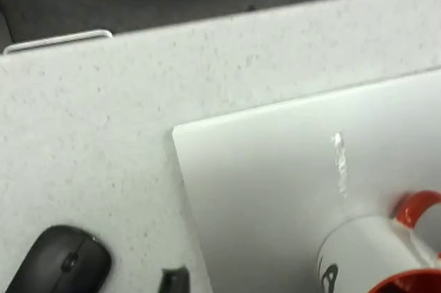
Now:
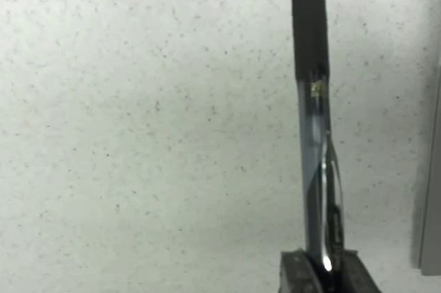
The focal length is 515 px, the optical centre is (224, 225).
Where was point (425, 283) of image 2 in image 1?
out of view
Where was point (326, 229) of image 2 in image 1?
moved
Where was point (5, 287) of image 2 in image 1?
out of view
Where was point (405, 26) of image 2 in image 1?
out of view
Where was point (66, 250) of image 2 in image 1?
out of view
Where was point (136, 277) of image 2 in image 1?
out of view
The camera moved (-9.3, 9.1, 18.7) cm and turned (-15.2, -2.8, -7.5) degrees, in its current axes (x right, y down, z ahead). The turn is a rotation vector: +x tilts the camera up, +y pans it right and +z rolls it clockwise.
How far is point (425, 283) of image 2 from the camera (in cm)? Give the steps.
In image 1: out of view, so can't triangulate
Depth: about 37.8 cm
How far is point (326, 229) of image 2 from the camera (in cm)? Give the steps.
In image 1: it moved, so can't triangulate
Depth: about 16.4 cm
